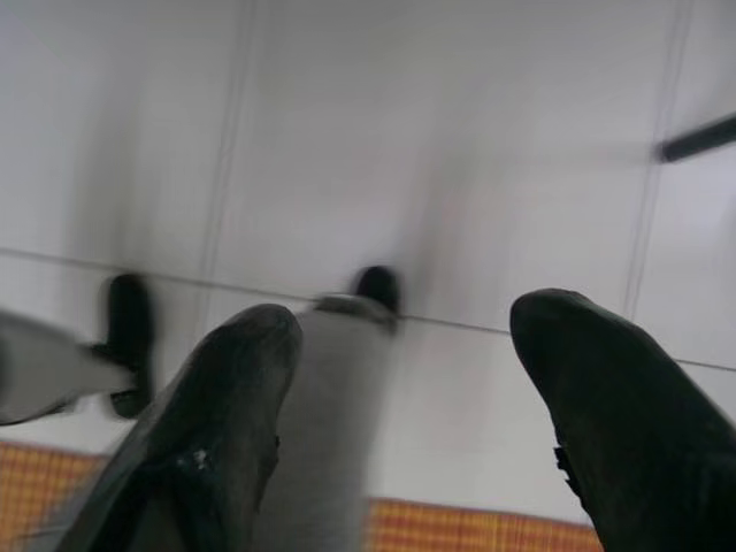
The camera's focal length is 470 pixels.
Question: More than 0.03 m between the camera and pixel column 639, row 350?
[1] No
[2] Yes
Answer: [2] Yes

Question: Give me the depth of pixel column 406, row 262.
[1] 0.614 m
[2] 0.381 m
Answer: [1] 0.614 m

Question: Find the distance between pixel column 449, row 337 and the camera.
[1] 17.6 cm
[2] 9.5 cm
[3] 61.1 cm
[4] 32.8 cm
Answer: [3] 61.1 cm

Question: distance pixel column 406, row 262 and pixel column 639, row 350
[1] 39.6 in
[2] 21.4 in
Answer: [2] 21.4 in

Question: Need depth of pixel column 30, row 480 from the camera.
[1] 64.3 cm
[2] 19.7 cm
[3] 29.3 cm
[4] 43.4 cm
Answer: [1] 64.3 cm

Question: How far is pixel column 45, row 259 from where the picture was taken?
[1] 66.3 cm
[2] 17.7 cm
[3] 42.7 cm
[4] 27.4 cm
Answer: [1] 66.3 cm

